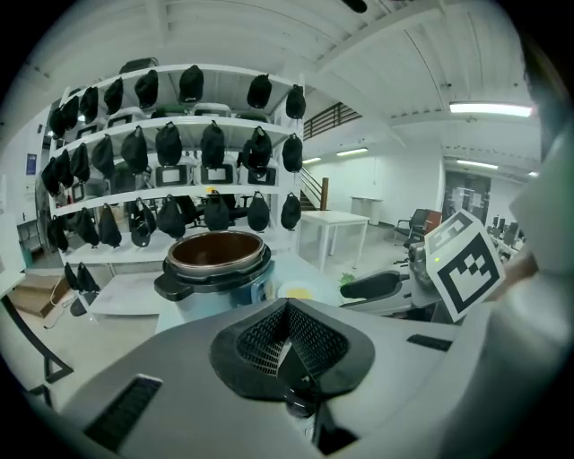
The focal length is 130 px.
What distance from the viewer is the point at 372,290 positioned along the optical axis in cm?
18.2

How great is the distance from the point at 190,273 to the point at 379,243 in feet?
11.511

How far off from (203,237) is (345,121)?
164.93 inches

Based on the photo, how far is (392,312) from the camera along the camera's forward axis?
0.101m

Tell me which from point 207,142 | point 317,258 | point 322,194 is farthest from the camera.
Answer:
point 322,194

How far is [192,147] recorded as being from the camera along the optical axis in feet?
3.284

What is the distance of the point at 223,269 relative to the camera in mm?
213

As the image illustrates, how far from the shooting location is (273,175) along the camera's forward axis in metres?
1.053

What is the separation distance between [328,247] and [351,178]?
9.952 feet

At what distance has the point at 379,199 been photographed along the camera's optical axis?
3463 millimetres

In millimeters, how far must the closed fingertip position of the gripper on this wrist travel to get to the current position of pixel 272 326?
38

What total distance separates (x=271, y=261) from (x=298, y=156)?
77.0cm

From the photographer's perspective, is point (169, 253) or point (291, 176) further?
point (291, 176)

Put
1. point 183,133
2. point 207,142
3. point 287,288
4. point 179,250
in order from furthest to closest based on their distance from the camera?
point 183,133 > point 207,142 > point 287,288 > point 179,250

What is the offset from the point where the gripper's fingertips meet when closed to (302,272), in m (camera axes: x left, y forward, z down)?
(-0.068, 0.471, 0.129)

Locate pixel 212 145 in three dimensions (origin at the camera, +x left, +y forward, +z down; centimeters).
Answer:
(37.9, 58.3, -44.6)

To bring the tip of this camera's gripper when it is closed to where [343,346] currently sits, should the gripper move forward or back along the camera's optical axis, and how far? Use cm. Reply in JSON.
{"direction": "back", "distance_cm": 6.0}

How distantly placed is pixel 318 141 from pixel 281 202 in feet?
13.180

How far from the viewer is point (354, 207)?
3950 mm

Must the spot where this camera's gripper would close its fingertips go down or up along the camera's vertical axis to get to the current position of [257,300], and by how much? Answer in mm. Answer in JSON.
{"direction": "down", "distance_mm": 81}

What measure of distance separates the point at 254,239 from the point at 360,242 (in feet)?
5.863

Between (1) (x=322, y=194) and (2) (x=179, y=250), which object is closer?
(2) (x=179, y=250)

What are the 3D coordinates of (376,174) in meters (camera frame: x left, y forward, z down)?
(-2.695, 3.426, -1.710)

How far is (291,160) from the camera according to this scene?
0.839m

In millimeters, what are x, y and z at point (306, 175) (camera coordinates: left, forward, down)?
(-750, 4664, -2044)

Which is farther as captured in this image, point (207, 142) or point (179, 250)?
point (207, 142)

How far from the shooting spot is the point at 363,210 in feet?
12.308
